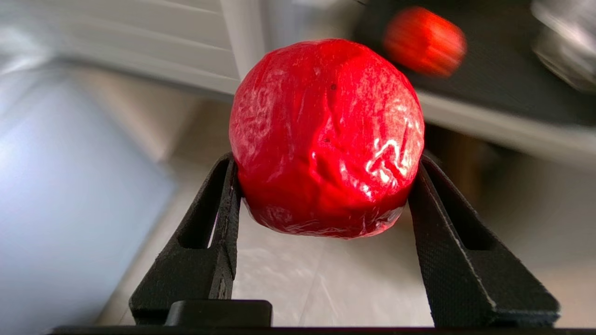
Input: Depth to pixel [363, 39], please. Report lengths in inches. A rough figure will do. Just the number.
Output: 20
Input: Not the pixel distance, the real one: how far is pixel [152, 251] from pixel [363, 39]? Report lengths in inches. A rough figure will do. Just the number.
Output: 43
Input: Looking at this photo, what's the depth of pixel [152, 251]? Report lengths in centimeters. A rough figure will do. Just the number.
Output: 117
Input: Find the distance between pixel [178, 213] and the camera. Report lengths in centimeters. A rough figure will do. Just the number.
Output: 129
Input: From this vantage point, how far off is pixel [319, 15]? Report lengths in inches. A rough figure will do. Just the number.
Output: 21
